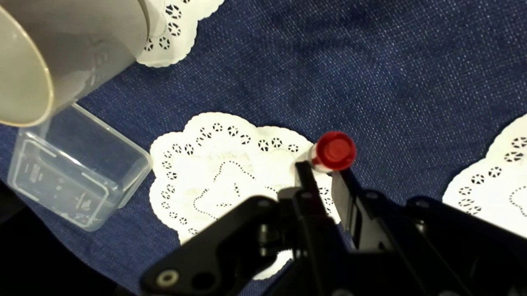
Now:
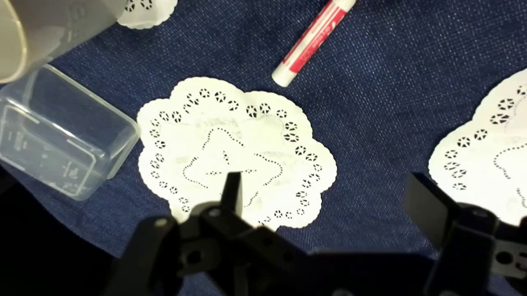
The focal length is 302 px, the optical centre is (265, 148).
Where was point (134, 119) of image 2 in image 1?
[147, 151]
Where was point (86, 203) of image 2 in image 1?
[95, 231]
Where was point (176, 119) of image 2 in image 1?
[188, 151]
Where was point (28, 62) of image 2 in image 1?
[55, 105]
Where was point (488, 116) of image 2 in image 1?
[502, 154]
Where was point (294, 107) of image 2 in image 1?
[306, 142]
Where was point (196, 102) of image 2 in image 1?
[208, 136]
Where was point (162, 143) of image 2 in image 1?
[174, 174]
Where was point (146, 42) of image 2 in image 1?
[162, 79]
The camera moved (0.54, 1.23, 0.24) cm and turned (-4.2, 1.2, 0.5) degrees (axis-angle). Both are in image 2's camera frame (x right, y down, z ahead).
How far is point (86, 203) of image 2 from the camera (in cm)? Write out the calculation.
In image 1: (95, 231)
Lens distortion: small
Without the rotation = (95, 231) rotated by (4.2, -1.2, -0.5) degrees = (90, 210)
Shift in y = 210 − 203 = 7 px, too small to triangulate
Depth by eye ≈ 48.9 cm
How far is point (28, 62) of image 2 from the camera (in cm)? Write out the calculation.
In image 1: (55, 105)
Lens distortion: small
Without the rotation = (55, 105) rotated by (4.2, -1.2, -0.5) degrees = (42, 83)
Shift in y = 83 − 62 = 21 px
Pixels from centre = 83 − 148 = -65 px
Depth = (focal length × move down − pixels from centre × move ahead) ÷ shift = (302 × 1.23 − (-65) × 0.24) ÷ 21 = (371.46 − (-15.6)) ÷ 21 = 387.06 ÷ 21 = 18.4 cm
